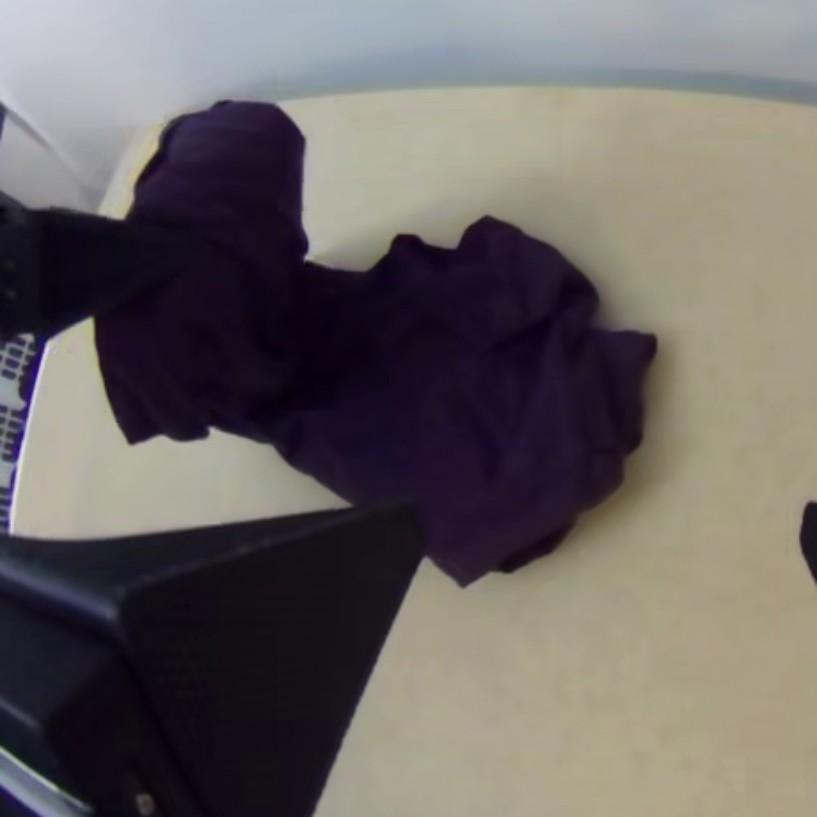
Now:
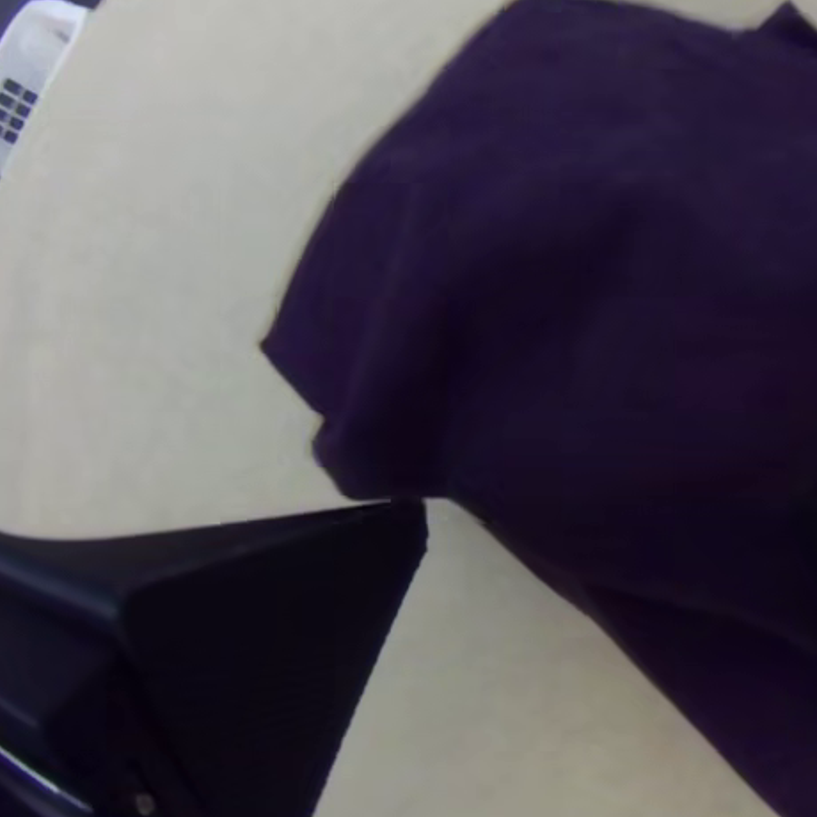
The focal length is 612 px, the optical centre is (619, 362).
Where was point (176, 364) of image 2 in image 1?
[192, 477]
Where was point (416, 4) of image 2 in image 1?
hidden
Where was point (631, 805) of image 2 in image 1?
[417, 621]
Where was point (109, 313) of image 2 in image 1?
[147, 463]
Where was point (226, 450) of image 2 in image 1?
[224, 508]
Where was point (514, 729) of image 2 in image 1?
hidden
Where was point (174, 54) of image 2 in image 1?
hidden
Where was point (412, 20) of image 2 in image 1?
hidden
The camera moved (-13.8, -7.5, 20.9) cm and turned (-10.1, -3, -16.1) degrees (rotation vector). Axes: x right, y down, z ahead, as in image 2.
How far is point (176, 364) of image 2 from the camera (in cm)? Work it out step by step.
Match in image 1: (192, 477)
Lens distortion: too large to triangulate
Estimated depth ≈ 20.4 cm
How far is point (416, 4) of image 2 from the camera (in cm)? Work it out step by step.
Match in image 1: hidden, so can't triangulate
Estimated depth ≈ 21.2 cm
